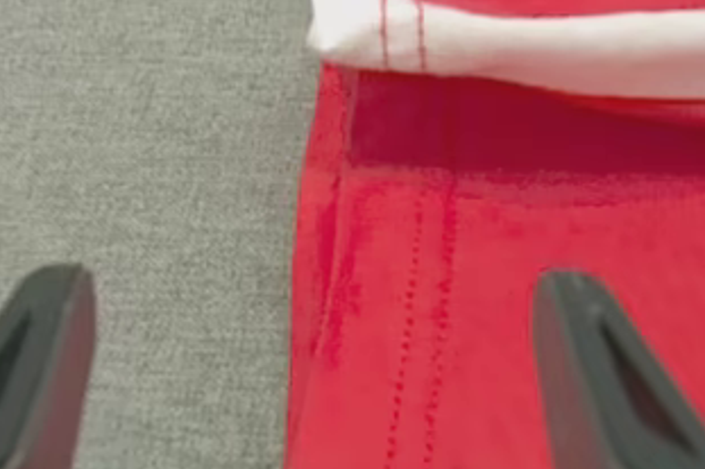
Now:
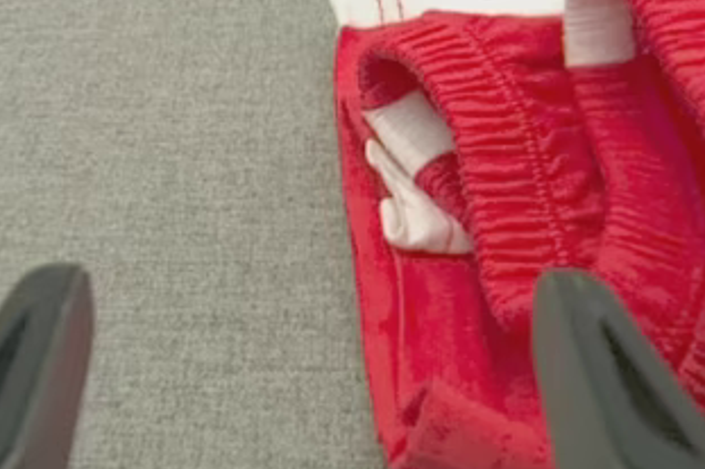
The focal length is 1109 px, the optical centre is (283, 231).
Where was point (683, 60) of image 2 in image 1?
moved
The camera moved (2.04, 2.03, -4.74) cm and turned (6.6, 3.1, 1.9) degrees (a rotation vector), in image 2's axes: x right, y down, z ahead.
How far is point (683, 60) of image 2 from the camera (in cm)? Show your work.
Match in image 1: it moved, so can't triangulate
Estimated depth ~ 17.7 cm
